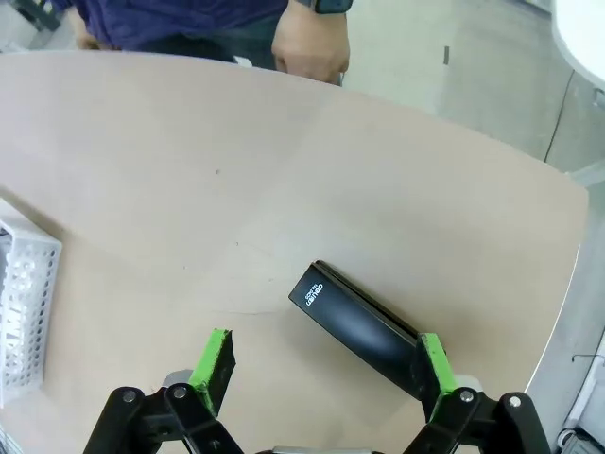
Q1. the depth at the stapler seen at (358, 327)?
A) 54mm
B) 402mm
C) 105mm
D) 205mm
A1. D)

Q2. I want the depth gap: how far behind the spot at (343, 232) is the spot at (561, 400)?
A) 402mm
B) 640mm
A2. B)

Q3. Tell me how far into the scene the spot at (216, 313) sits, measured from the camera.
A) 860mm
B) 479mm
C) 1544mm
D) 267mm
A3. D)

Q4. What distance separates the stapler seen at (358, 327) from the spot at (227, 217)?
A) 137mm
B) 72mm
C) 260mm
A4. A)

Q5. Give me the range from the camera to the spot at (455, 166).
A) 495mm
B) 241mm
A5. B)

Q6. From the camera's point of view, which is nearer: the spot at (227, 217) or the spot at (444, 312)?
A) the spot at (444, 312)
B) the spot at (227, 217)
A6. A)

